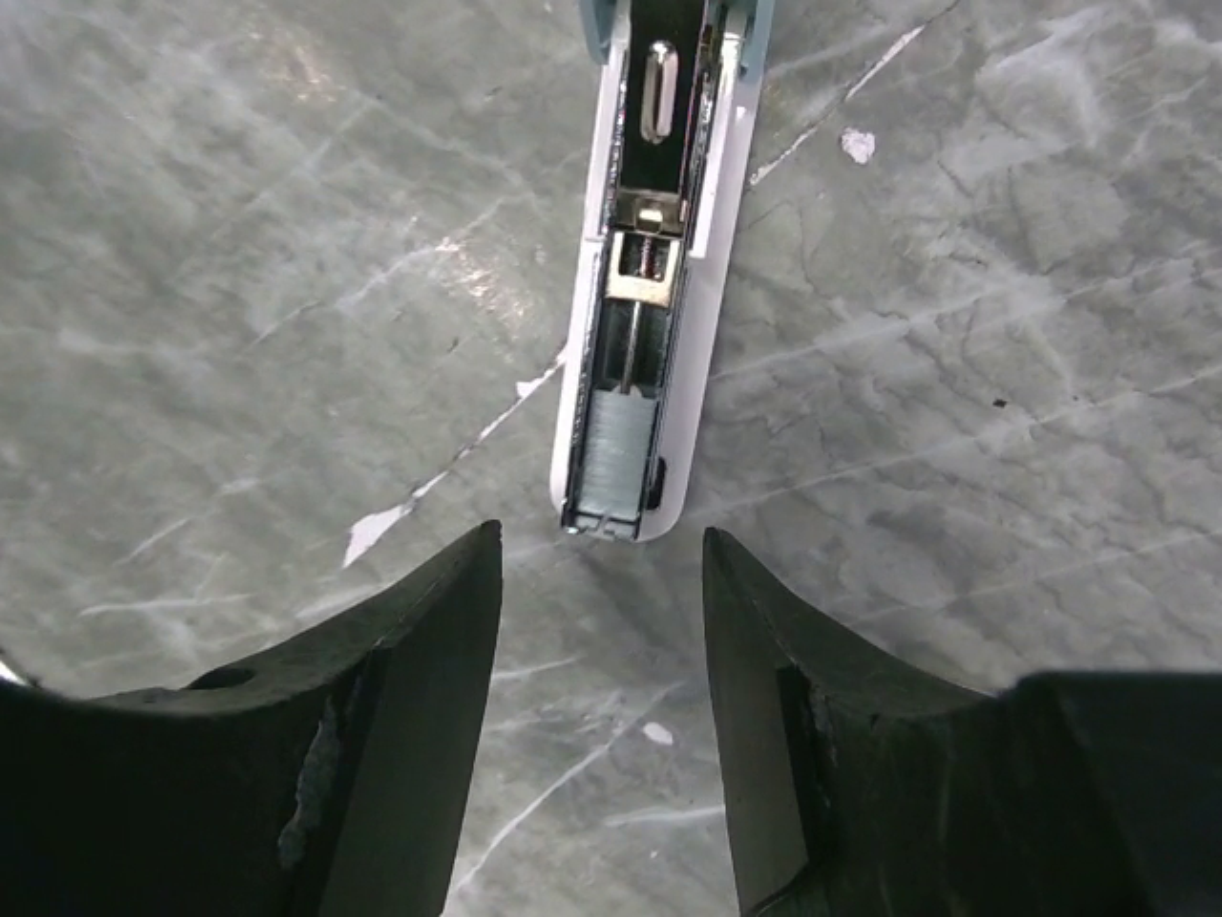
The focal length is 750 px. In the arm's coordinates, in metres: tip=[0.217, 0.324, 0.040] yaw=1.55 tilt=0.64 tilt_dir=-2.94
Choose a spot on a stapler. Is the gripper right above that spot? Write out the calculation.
Stapler: at (680, 62)
Where the gripper would land: (605, 533)
Gap right in the image ≈ 0.017 m
Gap up in the image ≈ 0.084 m
Image right, in the arm's axes = (cos(yaw), sin(yaw)) = (cos(1.55), sin(1.55)) = (0.021, 1.000)
Image up, in the arm's axes = (-sin(yaw), cos(yaw)) = (-1.000, 0.021)
Move = gap right × image right + gap up × image up = 0.017 × (0.021, 1.000) + 0.084 × (-1.000, 0.021) = (-0.084, 0.019) m
Target = tip + move = (0.217, 0.324) + (-0.084, 0.019) = (0.133, 0.343) m
Length of the move = √((-0.084)² + 0.019²) = 0.086 m
Lined up (within 0.02 m)? 0.086 ≥ 0.02, so no
